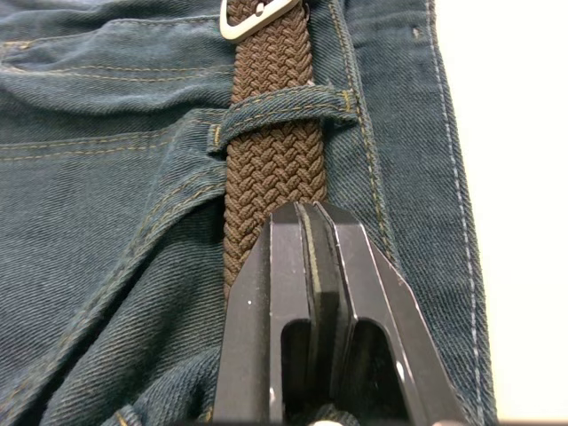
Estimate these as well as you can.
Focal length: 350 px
Give me the range from the camera to the braided belt at (269,169).
[1] 310 millimetres [2] 178 millimetres [3] 59 millimetres [4] 103 millimetres
Answer: [4] 103 millimetres
How do the spot at pixel (187,90) and the spot at pixel (292,109) compare, which is closer to the camera?
[1] the spot at pixel (292,109) [2] the spot at pixel (187,90)
Answer: [1] the spot at pixel (292,109)
Please report the distance between the lens and the spot at pixel (27,354).
[1] 162 millimetres [2] 36 millimetres [3] 60 millimetres [4] 98 millimetres
Answer: [4] 98 millimetres
Find how much deeper the spot at pixel (141,134) is than the spot at pixel (285,127) in this image.
[1] 32 millimetres [2] 281 millimetres [3] 66 millimetres [4] 136 millimetres
Answer: [1] 32 millimetres
